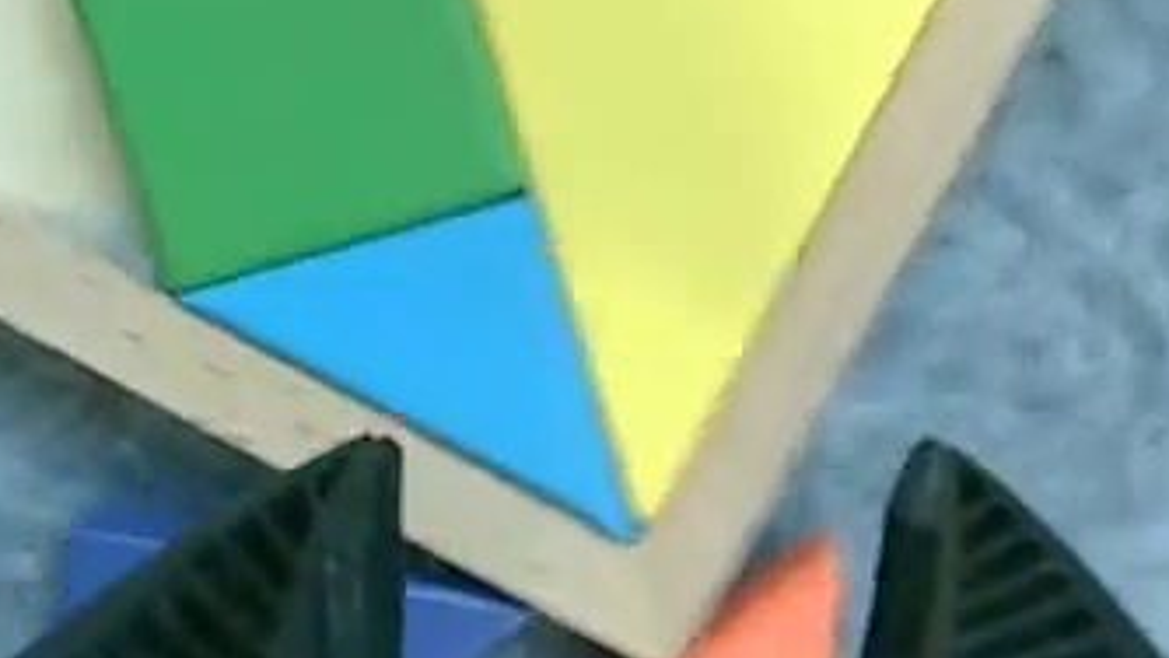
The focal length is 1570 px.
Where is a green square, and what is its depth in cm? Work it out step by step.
Position in the image: (302, 99)
Edge pixels: (109, 114), (472, 9)
Apparent size = sqrt((472 - 109)^2 + (114 - 9)^2) = 378 px
True size ≈ 3.6 cm
Depth = focal length * true size / apparent size = 1570 * 3.6 / 378 = 15.0 cm
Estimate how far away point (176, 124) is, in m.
0.15
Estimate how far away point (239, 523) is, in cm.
11.0
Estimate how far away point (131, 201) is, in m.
0.15
